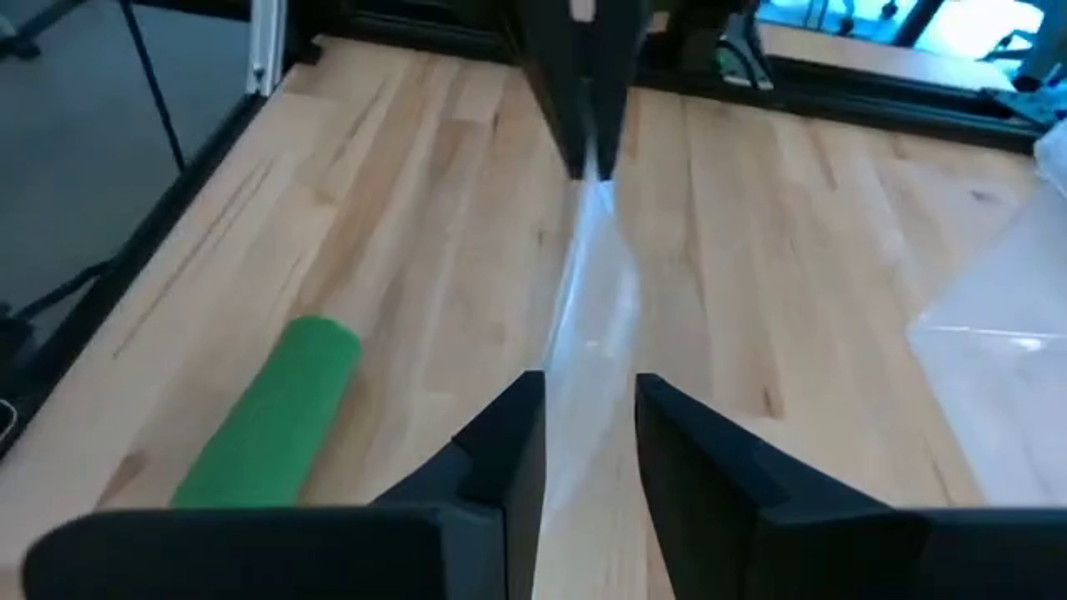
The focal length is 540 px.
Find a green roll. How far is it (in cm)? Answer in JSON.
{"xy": [250, 469], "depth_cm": 23.4}
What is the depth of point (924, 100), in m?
0.551
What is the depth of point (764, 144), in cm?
48.7
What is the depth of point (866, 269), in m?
0.407
